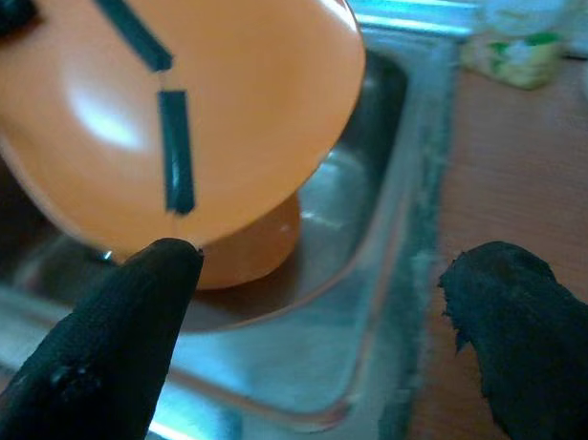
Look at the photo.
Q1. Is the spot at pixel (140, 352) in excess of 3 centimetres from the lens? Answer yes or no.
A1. Yes

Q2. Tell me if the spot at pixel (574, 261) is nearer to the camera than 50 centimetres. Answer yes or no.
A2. Yes

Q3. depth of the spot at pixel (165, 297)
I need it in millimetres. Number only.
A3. 81

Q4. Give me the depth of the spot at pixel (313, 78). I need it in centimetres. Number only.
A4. 19.5

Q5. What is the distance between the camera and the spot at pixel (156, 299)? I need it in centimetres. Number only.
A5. 7.7

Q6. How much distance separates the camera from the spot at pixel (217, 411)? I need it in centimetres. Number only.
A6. 12.8

